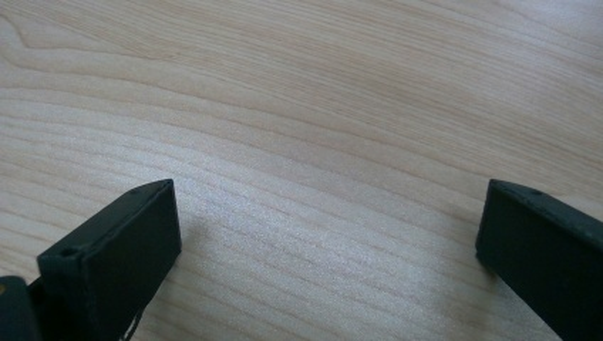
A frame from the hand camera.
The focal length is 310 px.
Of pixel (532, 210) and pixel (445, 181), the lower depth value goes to pixel (532, 210).
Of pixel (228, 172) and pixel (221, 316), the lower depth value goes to pixel (221, 316).
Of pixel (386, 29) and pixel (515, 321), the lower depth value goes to pixel (515, 321).
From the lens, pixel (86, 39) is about 14cm away.
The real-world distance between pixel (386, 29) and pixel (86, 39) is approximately 14cm.
